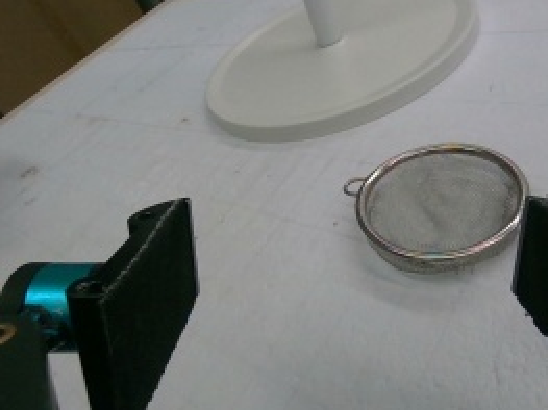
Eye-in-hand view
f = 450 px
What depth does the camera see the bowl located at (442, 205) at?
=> The depth is 196 mm.
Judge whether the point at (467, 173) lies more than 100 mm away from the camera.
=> yes
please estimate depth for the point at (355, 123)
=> Approximately 265 mm.
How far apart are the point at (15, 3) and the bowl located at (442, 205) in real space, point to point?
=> Approximately 1967 mm.
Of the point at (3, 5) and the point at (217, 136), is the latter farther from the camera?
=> no
